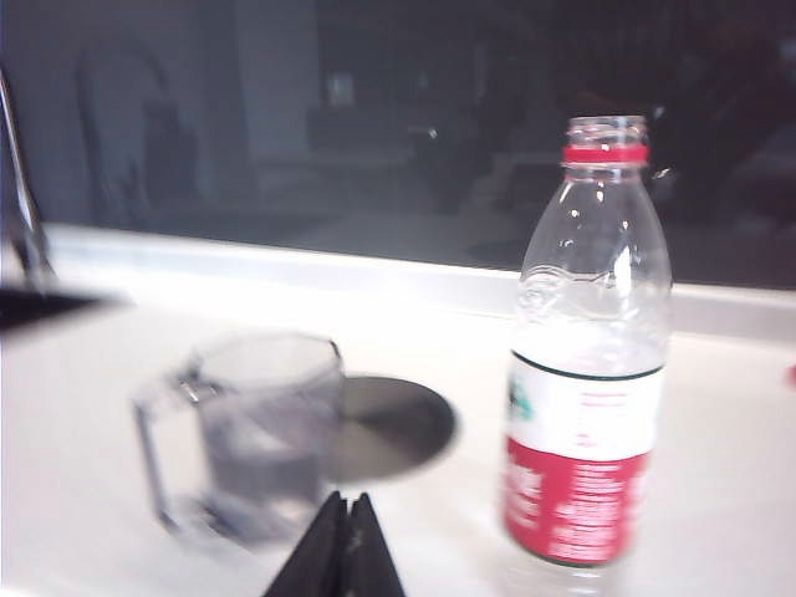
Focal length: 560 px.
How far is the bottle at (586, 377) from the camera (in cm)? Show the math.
Actual size ≈ 18.7 cm
Endpoints: (566, 563), (615, 116)
Size in the image = √((615 - 566)² + (563 - 116)²) = 450 px
Depth = focal length · actual size / size in the image = 560 · 18.7 / 450 = 23.3 cm
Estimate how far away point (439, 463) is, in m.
0.39
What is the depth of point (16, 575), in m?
0.29
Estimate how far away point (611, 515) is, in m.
0.24
